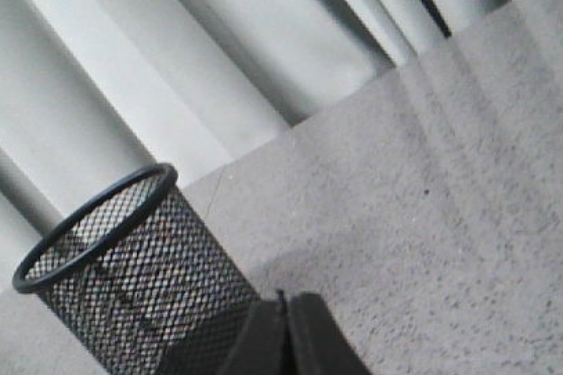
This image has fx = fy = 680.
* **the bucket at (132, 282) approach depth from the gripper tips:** 15 centimeters
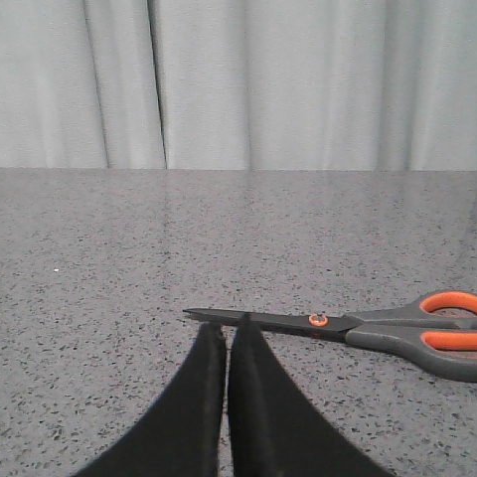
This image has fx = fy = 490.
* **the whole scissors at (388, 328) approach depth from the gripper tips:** 14 centimeters
